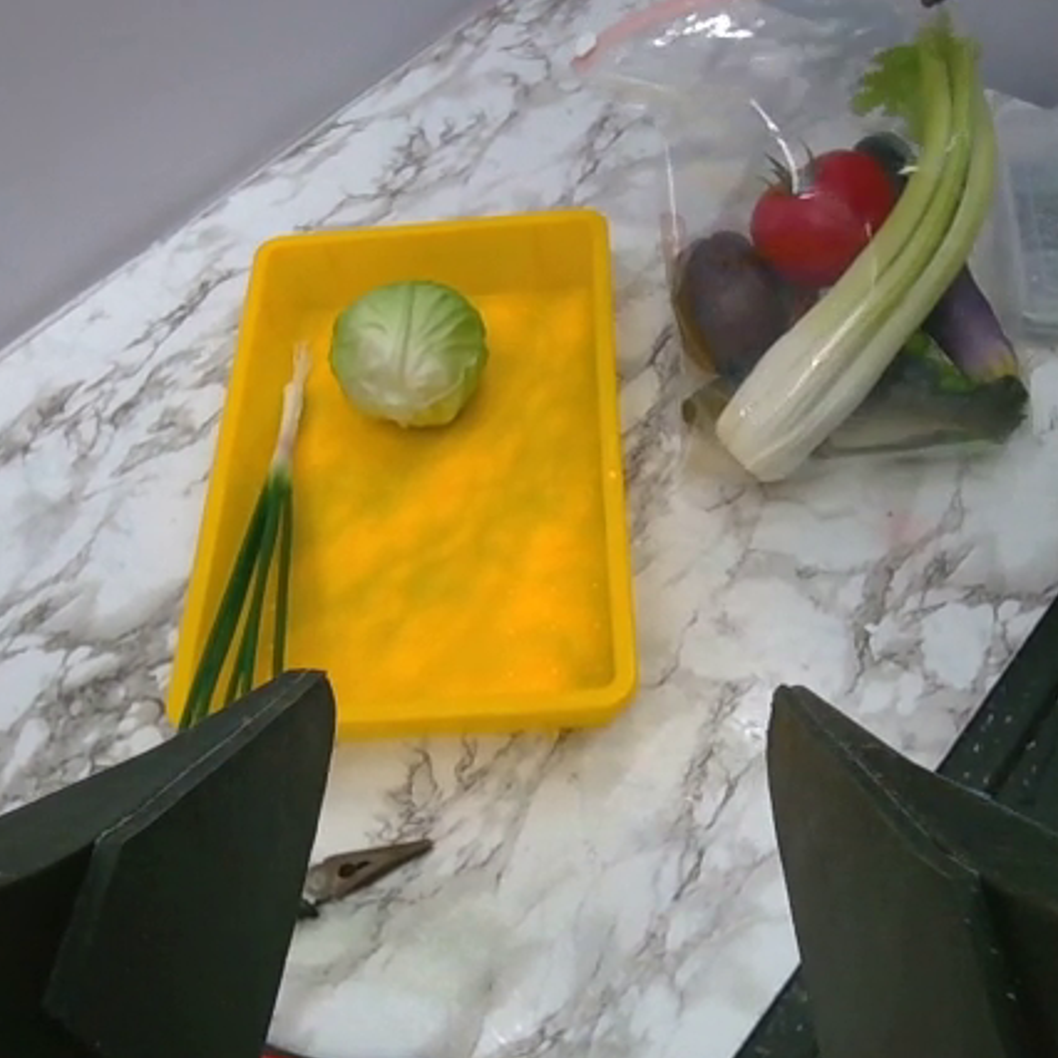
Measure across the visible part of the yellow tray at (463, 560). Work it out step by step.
Real size ≈ 24.6 cm
Edges: (210, 483), (622, 468)
Apparent size = sqrt((622 - 210)^2 + (483 - 468)^2) = 412 px
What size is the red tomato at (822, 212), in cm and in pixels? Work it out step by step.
Real size ≈ 8.0 cm
Edges: (771, 264), (873, 162)
Apparent size = sqrt((873 - 771)^2 + (264 - 162)^2) = 144 px
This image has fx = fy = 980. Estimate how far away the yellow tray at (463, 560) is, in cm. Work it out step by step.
Distance from the camera = focal length * real size / apparent size = 980 * 24.6 / 412 = 58.5 cm
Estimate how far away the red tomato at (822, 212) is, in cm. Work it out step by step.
Distance from the camera = focal length * real size / apparent size = 980 * 8.0 / 144 = 54.4 cm
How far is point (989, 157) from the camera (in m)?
0.554
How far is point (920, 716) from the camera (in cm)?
53.8
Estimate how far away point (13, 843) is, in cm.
8.3
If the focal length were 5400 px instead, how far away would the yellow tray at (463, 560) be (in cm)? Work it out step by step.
Distance from the camera = focal length * real size / apparent size = 5400 * 24.6 / 412 = 322.4 cm
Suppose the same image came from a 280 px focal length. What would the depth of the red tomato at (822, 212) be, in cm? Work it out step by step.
Distance from the camera = focal length * real size / apparent size = 280 * 8.0 / 144 = 15.6 cm
